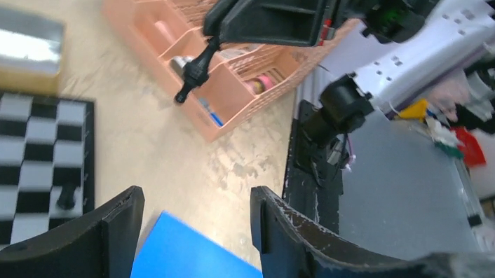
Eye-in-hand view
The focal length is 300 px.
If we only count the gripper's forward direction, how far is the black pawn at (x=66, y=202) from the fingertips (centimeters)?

Looks like 9.3 centimeters.

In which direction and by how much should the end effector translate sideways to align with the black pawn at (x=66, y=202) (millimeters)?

158 millimeters left, roughly.

